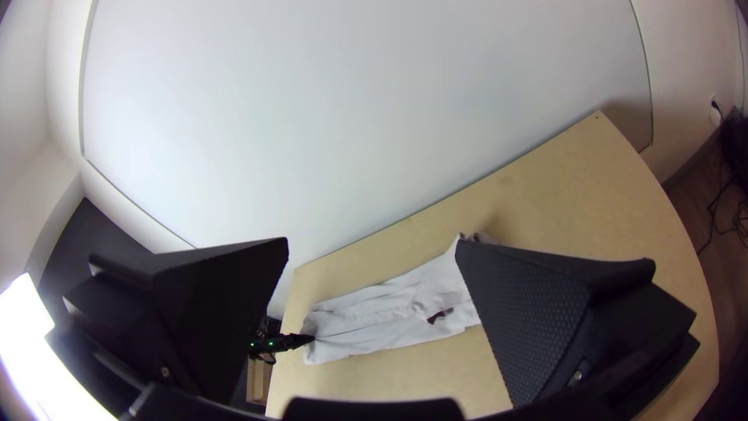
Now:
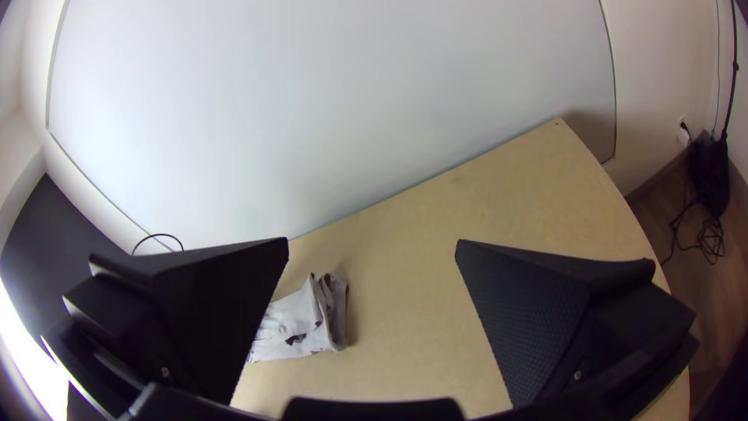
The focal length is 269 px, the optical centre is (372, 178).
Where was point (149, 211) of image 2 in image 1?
[195, 228]
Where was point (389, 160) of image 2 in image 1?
[437, 165]
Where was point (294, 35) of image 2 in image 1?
[331, 50]
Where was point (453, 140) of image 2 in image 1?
[497, 141]
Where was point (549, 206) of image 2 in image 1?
[594, 204]
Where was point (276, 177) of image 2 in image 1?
[325, 189]
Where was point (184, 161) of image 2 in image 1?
[229, 180]
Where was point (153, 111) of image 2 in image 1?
[193, 134]
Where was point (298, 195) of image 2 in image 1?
[348, 205]
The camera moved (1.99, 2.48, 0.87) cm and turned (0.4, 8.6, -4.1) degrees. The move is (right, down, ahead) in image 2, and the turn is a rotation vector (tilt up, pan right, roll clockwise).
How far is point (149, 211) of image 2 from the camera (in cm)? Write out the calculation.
Match in image 1: (195, 228)
Lens distortion: too large to triangulate
Estimated depth: about 78.5 cm
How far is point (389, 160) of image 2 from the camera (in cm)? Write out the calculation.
Match in image 1: (437, 165)
Lens distortion: small
Without the rotation = (437, 165) rotated by (-0.4, -8.6, 4.1) degrees = (396, 170)
Parallax in y = 170 - 160 = 10 px
Pixels from centre = 170 - 178 = -8 px
Depth = (focal length * move down - pixels from centre * move ahead) / parallax = (269 * 2.48 - (-8) * 0.87) / 10 = (667.12 - (-6.96)) / 10 = 674.08 / 10 = 67.4 cm
